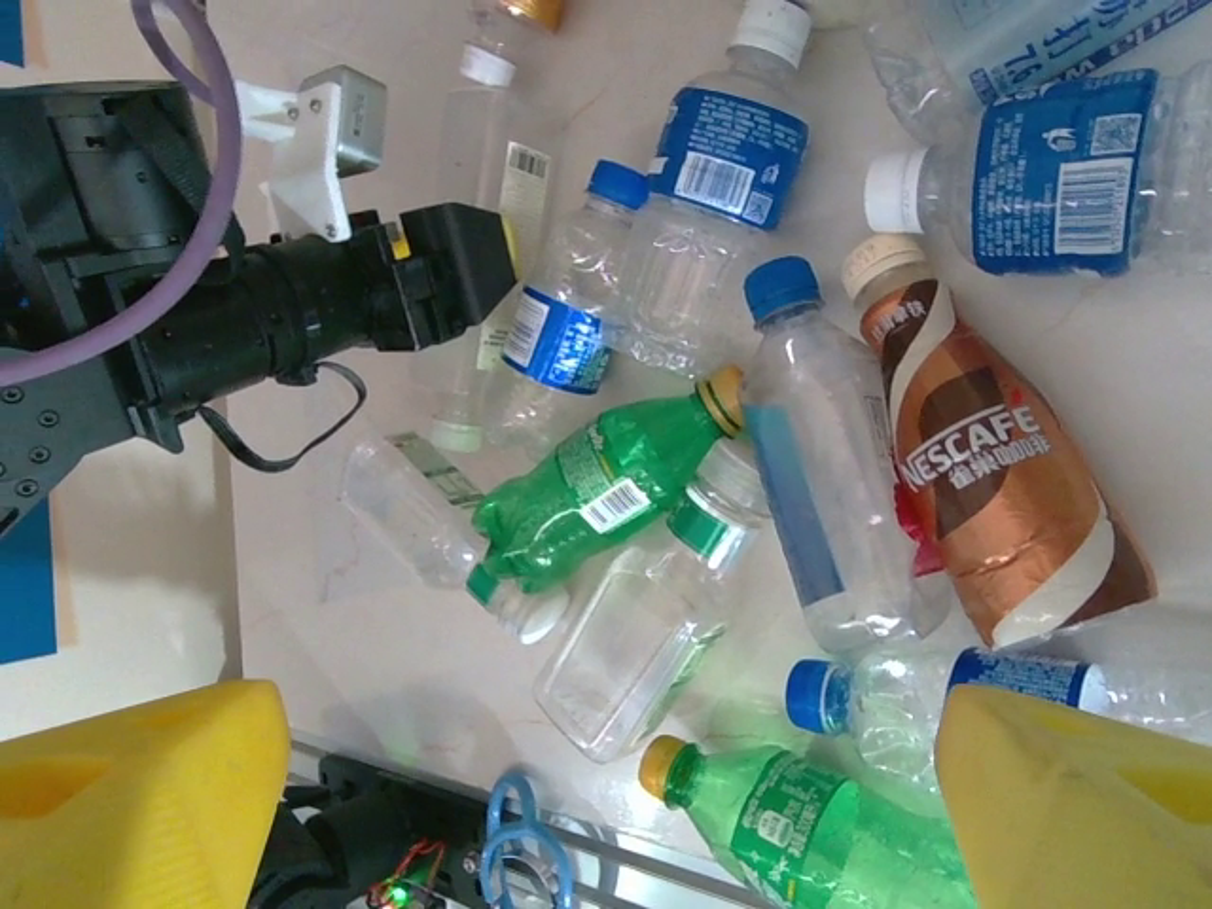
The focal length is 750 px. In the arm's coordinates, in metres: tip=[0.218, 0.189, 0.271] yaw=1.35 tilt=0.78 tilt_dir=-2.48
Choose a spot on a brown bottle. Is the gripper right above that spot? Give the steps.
Brown bottle: at (1042, 557)
Where the gripper would land: (971, 553)
Offset right in the image ~ 0.021 m
Offset up in the image ~ 0.001 m
Image right, in the arm's axes = (cos(yaw), sin(yaw)) = (cos(1.35), sin(1.35)) = (0.219, 0.976)
Image up, in the arm's axes = (-sin(yaw), cos(yaw)) = (-0.976, 0.219)
Move = offset right * image right + offset up * image up = 0.021 * (0.219, 0.976) + 0.001 * (-0.976, 0.219) = (0.004, 0.021) m
Goal = tip + move = (0.218, 0.189) + (0.004, 0.021) = (0.222, 0.210) m
Distance to move = sqrt(0.004**2 + 0.021**2) = 0.021 m
Lined up (within 0.02 m)? 0.021 >= 0.02, so no
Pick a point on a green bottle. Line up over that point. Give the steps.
Green bottle: at (616, 474)
Where the gripper would land: (971, 553)
Offset right in the image ~ -0.154 m
Offset up in the image ~ 0.024 m
Image right, in the arm's axes = (cos(yaw), sin(yaw)) = (cos(1.35), sin(1.35)) = (0.219, 0.976)
Image up, in the arm's axes = (-sin(yaw), cos(yaw)) = (-0.976, 0.219)
Move = offset right * image right + offset up * image up = -0.154 * (0.219, 0.976) + 0.024 * (-0.976, 0.219) = (-0.057, -0.145) m
Goal = tip + move = (0.218, 0.189) + (-0.057, -0.145) = (0.161, 0.044) m
Distance to move = sqrt((-0.057)**2 + (-0.145)**2) = 0.156 m
Lined up to begin with (within 0.02 m)? 0.156 >= 0.02, so no
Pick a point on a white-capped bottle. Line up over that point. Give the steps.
White-capped bottle: at (733, 142)
Where the gripper would land: (971, 553)
Offset right in the image ~ -0.090 m
Offset up in the image ~ 0.161 m
Image right, in the arm's axes = (cos(yaw), sin(yaw)) = (cos(1.35), sin(1.35)) = (0.219, 0.976)
Image up, in the arm's axes = (-sin(yaw), cos(yaw)) = (-0.976, 0.219)
Move = offset right * image right + offset up * image up = -0.090 * (0.219, 0.976) + 0.161 * (-0.976, 0.219) = (-0.177, -0.053) m
Goal = tip + move = (0.218, 0.189) + (-0.177, -0.053) = (0.041, 0.136) m
Distance to move = sqrt((-0.177)**2 + (-0.053)**2) = 0.185 m
Lined up to begin with (within 0.02 m)? 0.185 >= 0.02, so no
